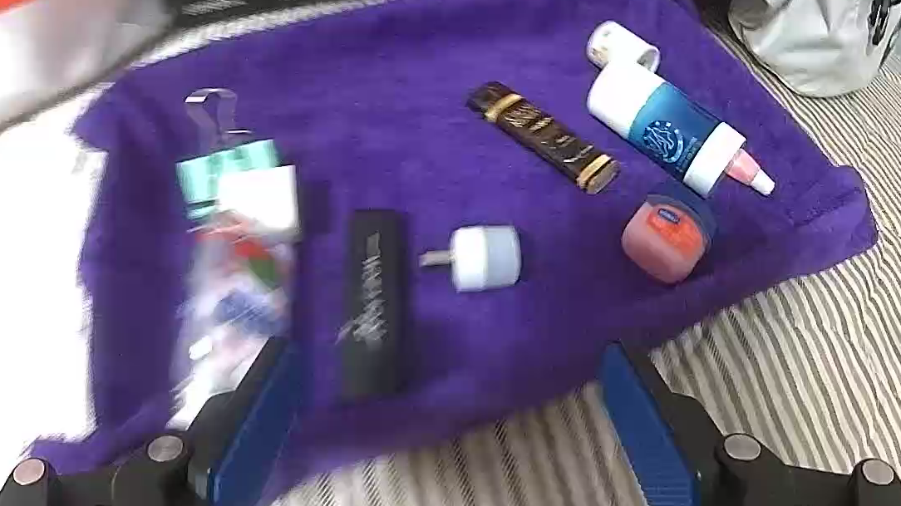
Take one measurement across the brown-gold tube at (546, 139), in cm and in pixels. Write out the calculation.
Real size ≈ 8.1 cm
Edge pixels: (474, 91), (610, 183)
Size in the image = √((610 − 474)² + (183 − 91)²) = 164 px
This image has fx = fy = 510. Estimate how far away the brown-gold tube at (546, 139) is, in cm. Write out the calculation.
Depth = focal length × real size ÷ size in the image = 510 × 8.1 ÷ 164 = 25.2 cm
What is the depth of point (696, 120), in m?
0.21
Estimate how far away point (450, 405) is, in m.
0.14
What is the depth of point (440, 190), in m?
0.23
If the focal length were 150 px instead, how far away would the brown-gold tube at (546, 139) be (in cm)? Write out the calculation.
Depth = focal length × real size ÷ size in the image = 150 × 8.1 ÷ 164 = 7.4 cm
